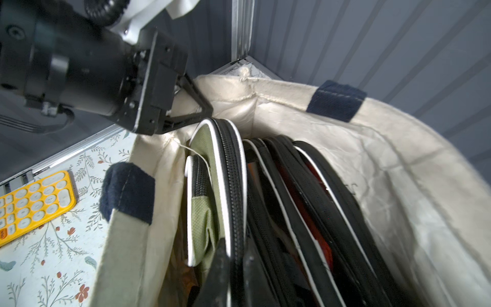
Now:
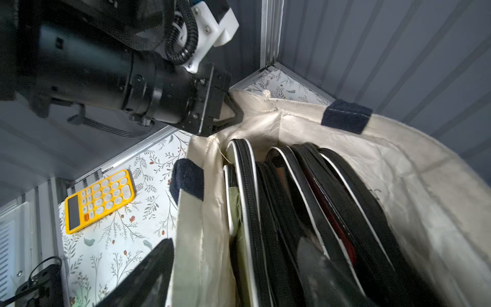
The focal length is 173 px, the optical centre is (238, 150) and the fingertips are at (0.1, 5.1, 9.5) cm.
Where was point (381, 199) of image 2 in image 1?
[358, 194]
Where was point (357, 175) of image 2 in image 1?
[333, 170]
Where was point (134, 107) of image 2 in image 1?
[17, 82]
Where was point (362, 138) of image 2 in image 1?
[346, 128]
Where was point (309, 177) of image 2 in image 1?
[283, 173]
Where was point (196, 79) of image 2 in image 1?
[136, 52]
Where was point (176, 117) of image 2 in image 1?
[108, 105]
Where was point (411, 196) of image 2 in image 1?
[396, 190]
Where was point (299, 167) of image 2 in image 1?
[272, 161]
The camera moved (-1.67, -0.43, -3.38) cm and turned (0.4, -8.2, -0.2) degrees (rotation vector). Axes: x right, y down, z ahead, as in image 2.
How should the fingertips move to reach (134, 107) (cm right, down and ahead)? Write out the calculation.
Same point in image 1: (17, 82)
Lens distortion: small
Corrected for the turn = (17, 82) rotated by (-0.4, 8.2, 0.2) degrees = (73, 93)
Parallax in x = 73 - 134 = -61 px
Pixels from centre = 73 - 238 = -165 px
Depth = (focal length × move right - pixels from centre × move ahead) / parallax = (173 × (-1.67) - (-165) × (-3.38)) / (-61) = (-288.91 - 557.7) / (-61) = -846.61 / (-61) = 13.9 cm
Right of the camera ≈ -8.4 cm
Down from the camera ≈ -3.3 cm
From the fingertips = (right, down, depth) - fingertips = (-8.4, -3.3, 13.9) - (0.1, 5.1, 9.5) = (-8.5, -8.4, 4.4) cm
Between the fingers? no
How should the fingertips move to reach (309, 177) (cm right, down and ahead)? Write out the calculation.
Same point in image 1: (283, 173)
Lens distortion: small
Corrected for the turn = (283, 173) rotated by (-0.4, 8.2, 0.2) degrees = (311, 176)
Parallax in x = 311 - 309 = 2 px, too small to triangulate
Depth ≈ 21.2 cm
Right of the camera ≈ 8.7 cm
Down from the camera ≈ 3.1 cm
From the fingertips = (right, down, depth) - fingertips = (8.7, 3.1, 21.2) - (0.1, 5.1, 9.5) = (8.6, -2.0, 11.7) cm
Between the fingers? no
